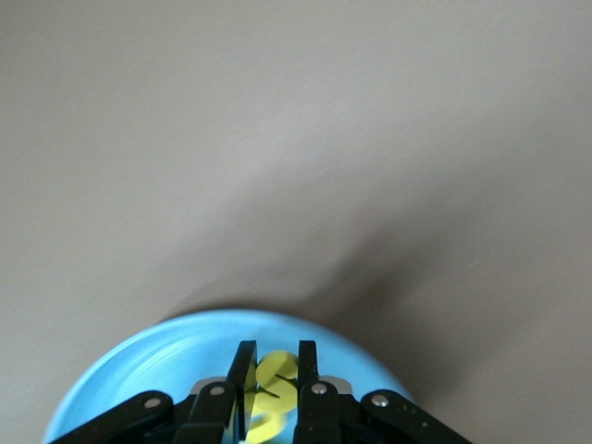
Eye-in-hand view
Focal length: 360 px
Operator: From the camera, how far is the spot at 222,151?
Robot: 18.7 centimeters
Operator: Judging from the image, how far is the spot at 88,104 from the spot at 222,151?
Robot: 7.5 centimeters
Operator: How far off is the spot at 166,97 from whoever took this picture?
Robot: 18.6 centimeters
